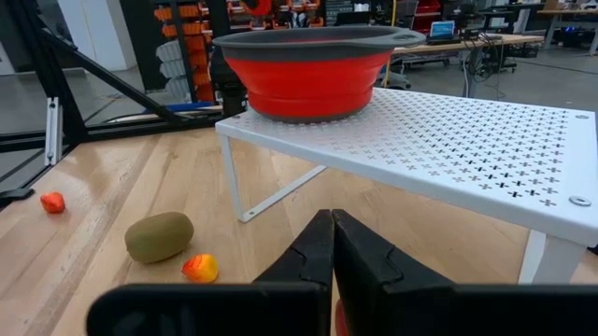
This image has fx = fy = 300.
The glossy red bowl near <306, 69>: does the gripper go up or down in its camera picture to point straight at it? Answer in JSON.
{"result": "up"}
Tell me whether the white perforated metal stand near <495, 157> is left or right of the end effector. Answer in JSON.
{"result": "right"}
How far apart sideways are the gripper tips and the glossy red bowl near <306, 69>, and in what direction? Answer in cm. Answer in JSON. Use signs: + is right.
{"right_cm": -0.6}
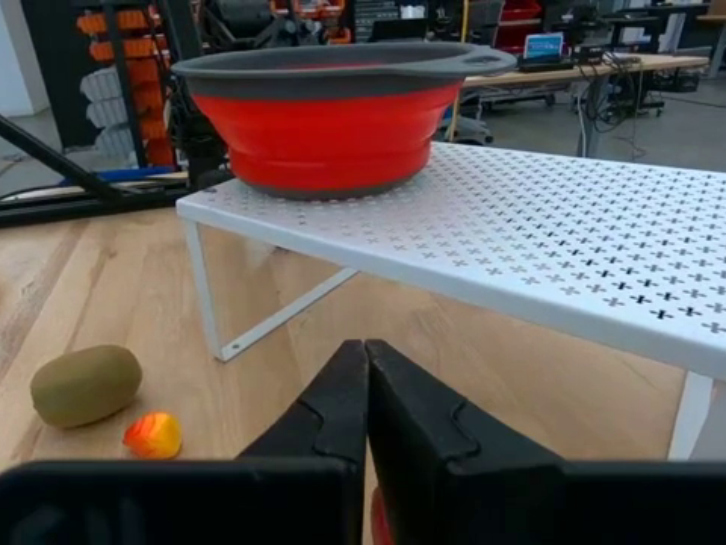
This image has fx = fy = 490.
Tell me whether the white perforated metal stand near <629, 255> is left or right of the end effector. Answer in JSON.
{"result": "right"}
